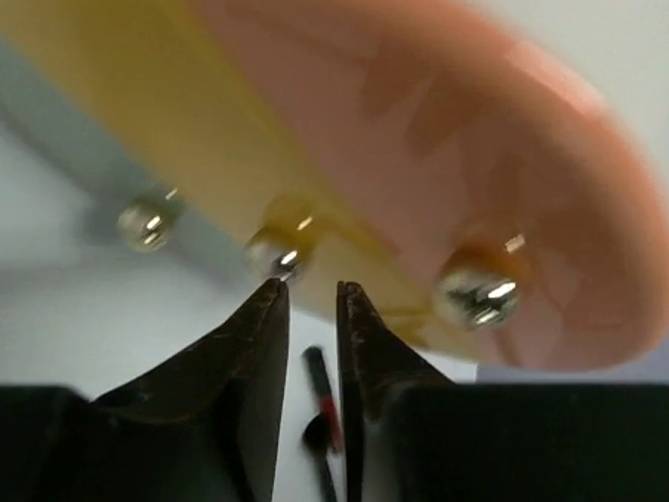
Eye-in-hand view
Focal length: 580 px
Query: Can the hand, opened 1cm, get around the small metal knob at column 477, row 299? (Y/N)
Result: N
